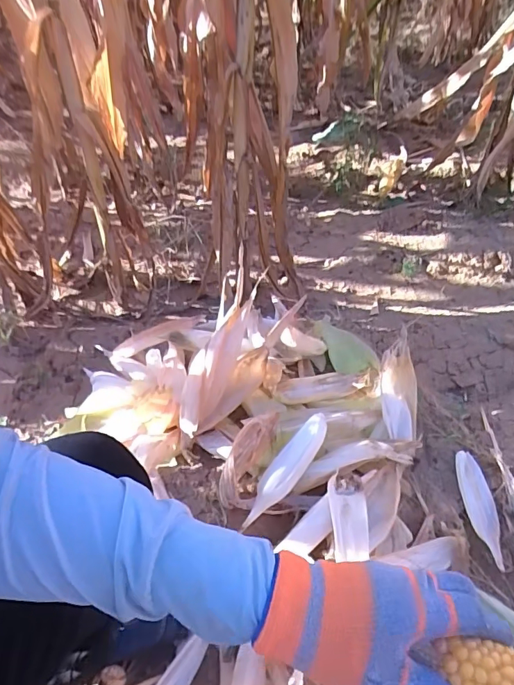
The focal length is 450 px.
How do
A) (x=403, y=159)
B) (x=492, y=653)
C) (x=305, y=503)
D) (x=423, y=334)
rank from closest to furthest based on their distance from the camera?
1. (x=492, y=653)
2. (x=305, y=503)
3. (x=423, y=334)
4. (x=403, y=159)

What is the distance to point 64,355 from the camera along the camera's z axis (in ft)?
3.173

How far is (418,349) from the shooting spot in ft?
3.464

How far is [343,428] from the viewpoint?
0.793 meters

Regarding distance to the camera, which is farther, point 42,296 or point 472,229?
point 472,229

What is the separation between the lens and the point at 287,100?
840mm

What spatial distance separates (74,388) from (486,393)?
894 millimetres

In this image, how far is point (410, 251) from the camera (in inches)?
51.46

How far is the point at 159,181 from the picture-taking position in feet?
4.350

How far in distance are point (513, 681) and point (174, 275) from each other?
1.092 metres

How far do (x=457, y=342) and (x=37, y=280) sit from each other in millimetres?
1002

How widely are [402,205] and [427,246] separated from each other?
0.208m

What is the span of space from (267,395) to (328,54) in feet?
4.039

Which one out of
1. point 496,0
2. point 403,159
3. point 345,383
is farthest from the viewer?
point 496,0

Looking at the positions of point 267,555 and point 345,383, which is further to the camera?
point 345,383

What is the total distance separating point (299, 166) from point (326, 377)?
0.844 metres

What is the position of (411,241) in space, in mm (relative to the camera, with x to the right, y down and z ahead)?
(454, -296, 1329)

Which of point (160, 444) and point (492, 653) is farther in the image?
point (160, 444)

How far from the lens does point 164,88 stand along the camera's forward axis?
4.735 feet

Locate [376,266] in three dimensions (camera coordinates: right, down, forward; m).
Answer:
(0.337, -0.213, 1.279)

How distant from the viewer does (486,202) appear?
4.679 feet

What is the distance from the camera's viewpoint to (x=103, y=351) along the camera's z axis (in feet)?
3.211

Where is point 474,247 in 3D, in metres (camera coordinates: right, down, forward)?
(0.625, -0.273, 1.301)
